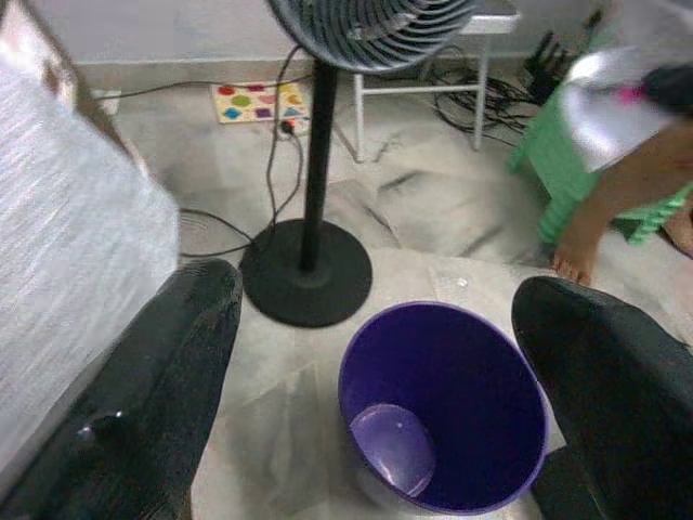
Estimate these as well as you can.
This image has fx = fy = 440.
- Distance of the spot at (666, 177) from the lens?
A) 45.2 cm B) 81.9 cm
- B) 81.9 cm
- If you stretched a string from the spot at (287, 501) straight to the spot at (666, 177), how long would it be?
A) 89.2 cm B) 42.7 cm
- A) 89.2 cm
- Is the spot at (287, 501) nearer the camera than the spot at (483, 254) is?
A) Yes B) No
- A) Yes
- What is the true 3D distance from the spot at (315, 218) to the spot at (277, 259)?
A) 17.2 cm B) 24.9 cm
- A) 17.2 cm
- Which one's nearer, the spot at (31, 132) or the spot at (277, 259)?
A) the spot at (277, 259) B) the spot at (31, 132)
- B) the spot at (31, 132)
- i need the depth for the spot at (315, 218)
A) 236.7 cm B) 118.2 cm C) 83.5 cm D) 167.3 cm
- C) 83.5 cm
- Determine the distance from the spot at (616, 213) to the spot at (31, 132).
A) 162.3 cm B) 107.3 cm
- B) 107.3 cm
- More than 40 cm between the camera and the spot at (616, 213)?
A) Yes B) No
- A) Yes
